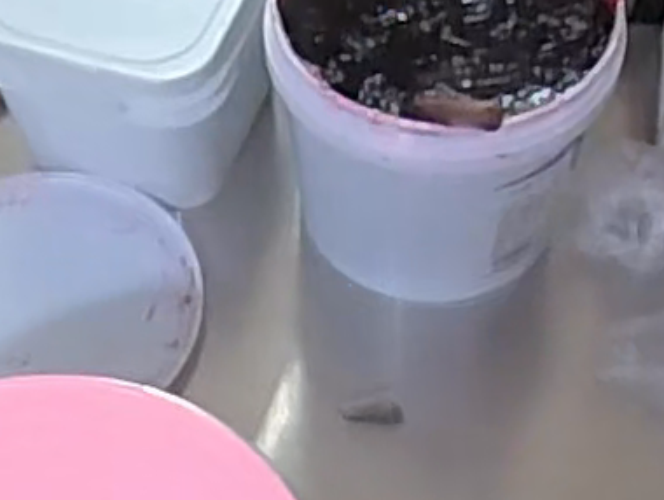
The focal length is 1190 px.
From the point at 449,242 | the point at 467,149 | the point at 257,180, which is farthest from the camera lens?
the point at 257,180

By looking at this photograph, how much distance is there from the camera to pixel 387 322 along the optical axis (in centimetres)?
84.8

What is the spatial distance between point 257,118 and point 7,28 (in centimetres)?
17.6

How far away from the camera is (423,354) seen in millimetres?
860

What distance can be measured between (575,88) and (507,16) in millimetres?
76

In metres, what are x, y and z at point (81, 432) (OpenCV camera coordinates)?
(-0.126, 0.091, 0.601)

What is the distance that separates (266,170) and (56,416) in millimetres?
276

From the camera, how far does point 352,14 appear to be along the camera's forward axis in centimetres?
69.8

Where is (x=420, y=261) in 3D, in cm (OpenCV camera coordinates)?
(5.6, 0.7, 75.8)

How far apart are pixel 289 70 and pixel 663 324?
11.08 inches

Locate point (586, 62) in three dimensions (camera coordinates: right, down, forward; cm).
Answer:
(14.0, -10.4, 65.6)

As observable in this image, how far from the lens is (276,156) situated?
0.824 metres

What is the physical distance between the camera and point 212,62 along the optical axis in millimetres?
702

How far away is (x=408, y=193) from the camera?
0.727m

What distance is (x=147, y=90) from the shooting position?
70.5 cm

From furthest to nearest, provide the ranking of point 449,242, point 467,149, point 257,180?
point 257,180 > point 449,242 > point 467,149

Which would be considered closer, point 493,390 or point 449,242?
point 449,242

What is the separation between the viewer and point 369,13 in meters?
0.699

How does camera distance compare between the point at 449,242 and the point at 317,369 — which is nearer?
the point at 449,242

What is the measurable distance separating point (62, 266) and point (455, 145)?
0.975 ft

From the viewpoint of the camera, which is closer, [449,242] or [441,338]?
[449,242]

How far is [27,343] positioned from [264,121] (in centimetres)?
21.6

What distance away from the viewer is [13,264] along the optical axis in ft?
2.550
